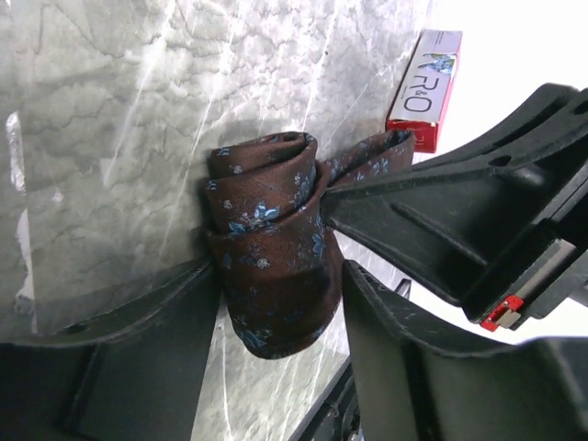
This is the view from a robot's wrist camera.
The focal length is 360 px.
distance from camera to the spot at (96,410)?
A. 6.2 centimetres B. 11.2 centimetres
A.
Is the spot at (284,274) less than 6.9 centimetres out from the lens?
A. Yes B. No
B.
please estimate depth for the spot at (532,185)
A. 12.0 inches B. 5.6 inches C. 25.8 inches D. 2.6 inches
B.
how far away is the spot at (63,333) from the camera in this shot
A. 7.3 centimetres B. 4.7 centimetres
A.
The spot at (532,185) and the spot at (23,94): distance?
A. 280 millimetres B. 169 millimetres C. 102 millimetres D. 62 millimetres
B.
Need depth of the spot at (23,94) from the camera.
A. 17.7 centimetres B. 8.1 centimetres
B.
